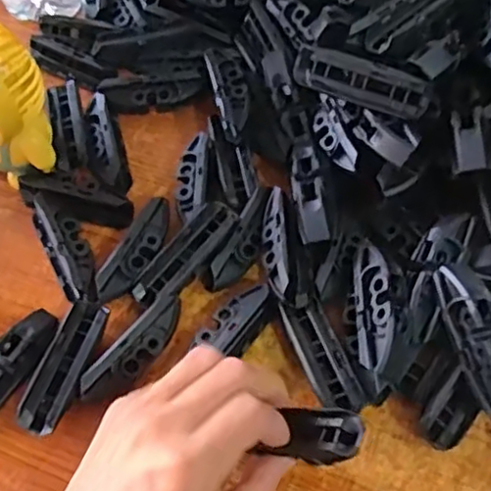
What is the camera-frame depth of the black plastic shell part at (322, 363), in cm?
33.9
